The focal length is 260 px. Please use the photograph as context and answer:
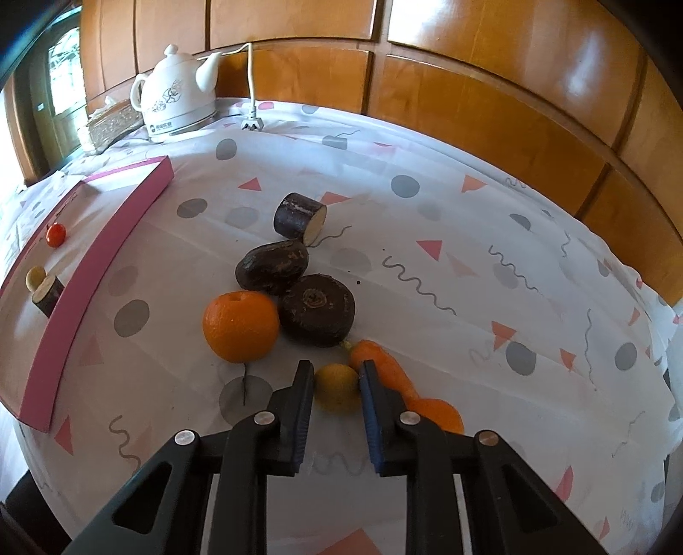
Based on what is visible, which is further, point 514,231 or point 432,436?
point 514,231

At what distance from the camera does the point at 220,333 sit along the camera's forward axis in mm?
119

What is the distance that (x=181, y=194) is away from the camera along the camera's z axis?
0.223 meters

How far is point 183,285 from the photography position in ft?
0.530

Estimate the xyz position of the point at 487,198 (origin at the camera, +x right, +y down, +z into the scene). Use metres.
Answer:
(0.162, -0.105, 0.233)

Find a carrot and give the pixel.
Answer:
[380, 363]

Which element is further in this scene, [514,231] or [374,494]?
[514,231]

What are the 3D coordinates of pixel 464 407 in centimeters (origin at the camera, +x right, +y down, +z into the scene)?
(7.7, 6.6, 13.4)

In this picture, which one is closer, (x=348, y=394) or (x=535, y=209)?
(x=348, y=394)

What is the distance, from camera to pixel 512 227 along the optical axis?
228mm

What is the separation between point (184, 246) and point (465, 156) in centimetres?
36.7

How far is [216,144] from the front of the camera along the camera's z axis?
26.7 cm

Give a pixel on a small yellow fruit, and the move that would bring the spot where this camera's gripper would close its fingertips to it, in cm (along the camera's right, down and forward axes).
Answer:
(337,386), offset (0.0, 0.4, -1.3)

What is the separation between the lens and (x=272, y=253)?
14.5 cm

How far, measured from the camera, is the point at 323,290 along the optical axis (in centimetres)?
14.7

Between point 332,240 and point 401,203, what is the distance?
9.4 centimetres

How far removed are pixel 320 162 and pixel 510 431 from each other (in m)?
0.303

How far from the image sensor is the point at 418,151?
26.2 centimetres

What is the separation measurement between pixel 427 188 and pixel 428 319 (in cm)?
15.8
